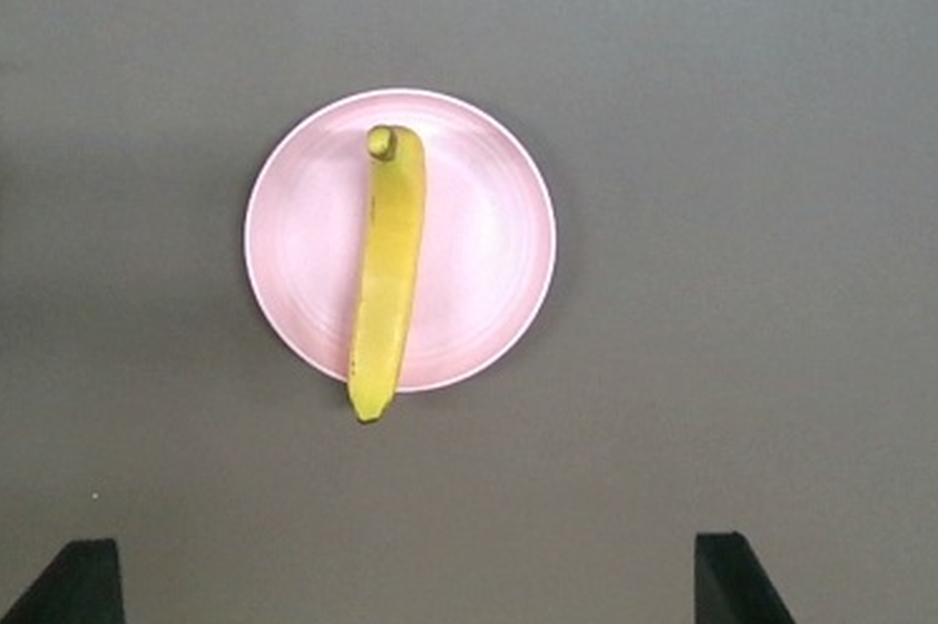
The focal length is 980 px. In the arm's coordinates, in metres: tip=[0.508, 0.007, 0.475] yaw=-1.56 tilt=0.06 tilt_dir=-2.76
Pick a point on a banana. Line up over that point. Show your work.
Banana: at (398, 177)
Going straight down, the gripper lands at: (434, 170)
Offset right in the image ≈ -0.021 m
Offset up in the image ≈ 0.002 m
Image right, in the arm's axes = (cos(yaw), sin(yaw)) = (cos(-1.56), sin(-1.56)) = (0.011, -1.000)
Image up, in the arm's axes = (-sin(yaw), cos(yaw)) = (1.000, 0.011)
Move = offset right · image right + offset up · image up = -0.021 · (0.011, -1.000) + 0.002 · (1.000, 0.011) = (0.002, 0.021) m
Target = tip + move = (0.508, 0.007) + (0.002, 0.021) = (0.510, 0.028) m
Distance to move = √(0.002² + 0.021²) = 0.021 m
Lined up before moving (within 0.02 m)? 0.021 ≥ 0.02, so no
